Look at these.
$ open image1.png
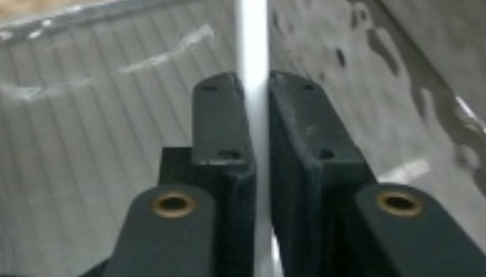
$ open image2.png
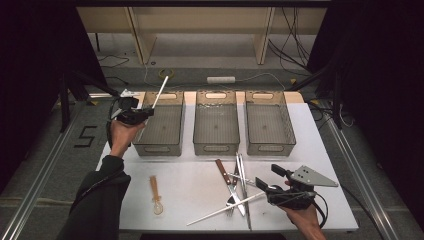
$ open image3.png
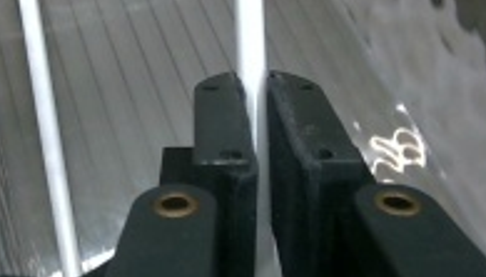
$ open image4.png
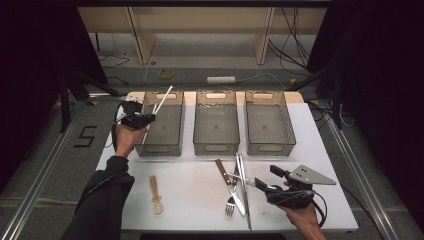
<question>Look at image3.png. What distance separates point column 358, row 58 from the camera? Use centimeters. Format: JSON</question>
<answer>{"value_cm": 22.4}</answer>
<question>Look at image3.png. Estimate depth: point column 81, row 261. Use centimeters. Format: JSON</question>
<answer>{"value_cm": 17.3}</answer>
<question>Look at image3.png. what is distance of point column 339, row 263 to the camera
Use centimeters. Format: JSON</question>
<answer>{"value_cm": 7.8}</answer>
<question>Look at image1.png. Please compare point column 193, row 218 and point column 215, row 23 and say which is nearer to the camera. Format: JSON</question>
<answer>{"value": "point column 193, row 218"}</answer>
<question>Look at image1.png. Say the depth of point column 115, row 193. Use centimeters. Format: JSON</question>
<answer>{"value_cm": 22.5}</answer>
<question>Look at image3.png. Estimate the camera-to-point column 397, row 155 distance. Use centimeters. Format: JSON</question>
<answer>{"value_cm": 20.9}</answer>
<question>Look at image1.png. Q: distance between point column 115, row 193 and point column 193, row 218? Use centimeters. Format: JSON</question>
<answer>{"value_cm": 16.4}</answer>
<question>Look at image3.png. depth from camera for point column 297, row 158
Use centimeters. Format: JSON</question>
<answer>{"value_cm": 7.9}</answer>
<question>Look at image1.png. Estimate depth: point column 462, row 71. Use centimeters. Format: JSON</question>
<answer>{"value_cm": 24.5}</answer>
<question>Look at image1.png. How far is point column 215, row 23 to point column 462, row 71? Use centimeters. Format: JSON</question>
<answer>{"value_cm": 12.1}</answer>
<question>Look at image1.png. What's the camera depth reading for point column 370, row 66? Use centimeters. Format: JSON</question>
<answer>{"value_cm": 21.8}</answer>
